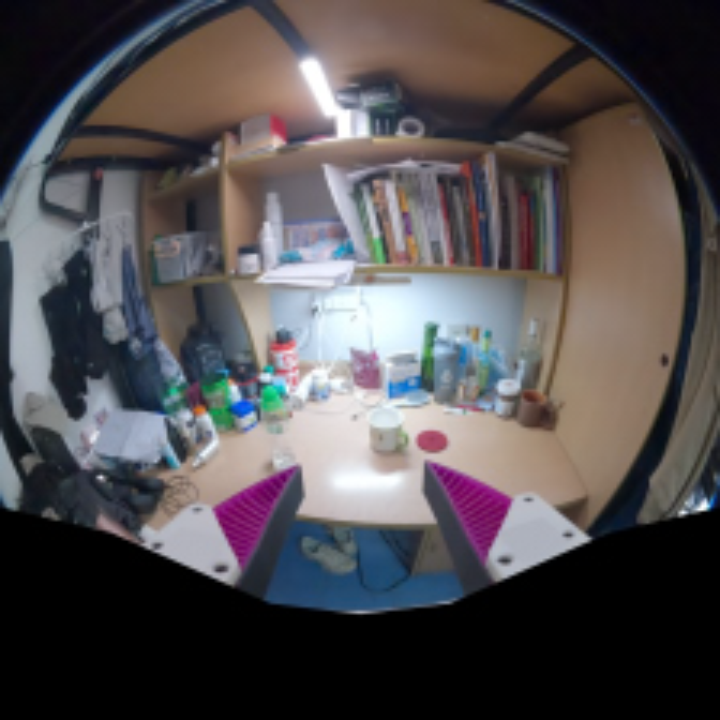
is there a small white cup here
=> Yep
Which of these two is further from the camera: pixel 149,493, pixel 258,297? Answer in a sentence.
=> Comparing pixel 149,493 with pixel 258,297, the object at greater depth is pixel 258,297.
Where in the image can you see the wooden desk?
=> 339,483
